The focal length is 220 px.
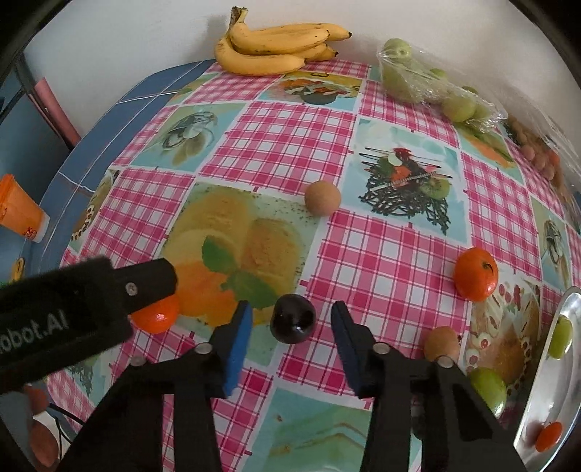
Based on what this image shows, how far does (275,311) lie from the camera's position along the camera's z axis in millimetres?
118

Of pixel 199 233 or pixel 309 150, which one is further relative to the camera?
pixel 309 150

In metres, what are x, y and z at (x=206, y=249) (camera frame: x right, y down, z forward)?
(-0.062, 0.000, 0.160)

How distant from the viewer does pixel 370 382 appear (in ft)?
0.211

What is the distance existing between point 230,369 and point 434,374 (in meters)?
0.076

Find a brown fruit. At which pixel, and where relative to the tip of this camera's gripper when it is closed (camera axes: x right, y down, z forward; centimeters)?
(441, 343), offset (9.0, 2.0, -2.8)

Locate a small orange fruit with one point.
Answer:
(549,436)

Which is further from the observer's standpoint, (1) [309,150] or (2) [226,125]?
(2) [226,125]

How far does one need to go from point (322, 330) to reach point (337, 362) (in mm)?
23

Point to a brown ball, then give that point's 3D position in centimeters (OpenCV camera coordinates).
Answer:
(322, 199), at (2.2, -3.4, 14.5)

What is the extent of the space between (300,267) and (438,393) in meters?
0.113

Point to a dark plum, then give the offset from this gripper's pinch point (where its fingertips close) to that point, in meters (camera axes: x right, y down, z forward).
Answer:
[292,322], offset (0.001, 0.002, -0.016)

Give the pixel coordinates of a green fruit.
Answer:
[560, 336]

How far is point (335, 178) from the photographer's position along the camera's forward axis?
6.86 inches

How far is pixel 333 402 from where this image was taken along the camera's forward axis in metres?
0.113

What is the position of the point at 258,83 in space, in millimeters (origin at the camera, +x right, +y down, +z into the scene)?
(-44, -239, 254)

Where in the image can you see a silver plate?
[545,418]

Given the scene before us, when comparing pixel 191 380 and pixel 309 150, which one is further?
pixel 309 150

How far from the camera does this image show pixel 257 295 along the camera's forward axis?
14.4cm

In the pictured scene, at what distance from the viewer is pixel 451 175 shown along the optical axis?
0.168 meters

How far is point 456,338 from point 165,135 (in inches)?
13.93

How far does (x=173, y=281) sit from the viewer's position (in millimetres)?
105

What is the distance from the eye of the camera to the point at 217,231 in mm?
164
